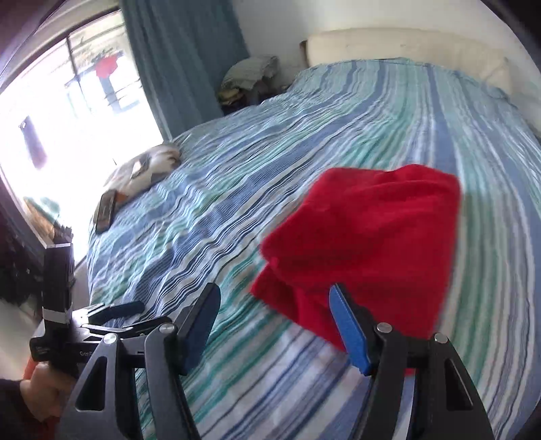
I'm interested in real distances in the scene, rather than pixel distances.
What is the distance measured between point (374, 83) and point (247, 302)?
1.271 metres

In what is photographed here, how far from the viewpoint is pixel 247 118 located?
0.911 m

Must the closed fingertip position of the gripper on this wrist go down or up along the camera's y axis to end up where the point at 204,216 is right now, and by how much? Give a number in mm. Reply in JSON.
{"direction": "up", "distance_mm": 65}

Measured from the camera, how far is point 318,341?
6.28 inches

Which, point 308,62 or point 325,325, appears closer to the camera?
point 325,325

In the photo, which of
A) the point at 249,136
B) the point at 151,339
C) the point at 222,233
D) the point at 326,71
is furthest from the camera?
the point at 326,71

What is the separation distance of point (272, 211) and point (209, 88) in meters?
1.966

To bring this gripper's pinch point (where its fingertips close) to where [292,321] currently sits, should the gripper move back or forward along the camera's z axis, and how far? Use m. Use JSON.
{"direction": "forward", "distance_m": 0.050}

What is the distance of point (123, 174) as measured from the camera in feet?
2.186

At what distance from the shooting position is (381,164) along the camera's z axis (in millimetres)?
317

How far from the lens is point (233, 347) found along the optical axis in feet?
0.566

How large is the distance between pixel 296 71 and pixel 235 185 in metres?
1.993

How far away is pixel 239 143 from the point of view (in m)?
0.585

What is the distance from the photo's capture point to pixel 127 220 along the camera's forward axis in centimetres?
45.6

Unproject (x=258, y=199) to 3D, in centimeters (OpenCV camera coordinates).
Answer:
(-2.4, -5.5, 33.8)

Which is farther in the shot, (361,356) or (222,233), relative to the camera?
(222,233)

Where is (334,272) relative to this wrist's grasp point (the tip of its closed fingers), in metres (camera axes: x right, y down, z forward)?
(0.052, -0.003, 0.044)

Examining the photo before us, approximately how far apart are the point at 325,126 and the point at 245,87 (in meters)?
1.779

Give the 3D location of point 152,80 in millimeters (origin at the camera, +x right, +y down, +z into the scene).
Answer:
(-1082, -1370, 1265)

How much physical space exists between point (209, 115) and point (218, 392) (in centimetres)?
208.3

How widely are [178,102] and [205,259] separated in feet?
6.276

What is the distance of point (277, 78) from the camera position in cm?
184.8

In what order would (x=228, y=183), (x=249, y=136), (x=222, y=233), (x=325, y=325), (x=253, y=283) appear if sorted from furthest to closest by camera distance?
(x=249, y=136) > (x=228, y=183) > (x=222, y=233) > (x=253, y=283) > (x=325, y=325)

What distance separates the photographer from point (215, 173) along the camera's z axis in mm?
463

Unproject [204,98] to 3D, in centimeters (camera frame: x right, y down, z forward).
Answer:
(-64.8, -127.9, 160.7)

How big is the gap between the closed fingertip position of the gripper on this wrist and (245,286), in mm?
101

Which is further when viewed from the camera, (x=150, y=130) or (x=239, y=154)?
(x=150, y=130)
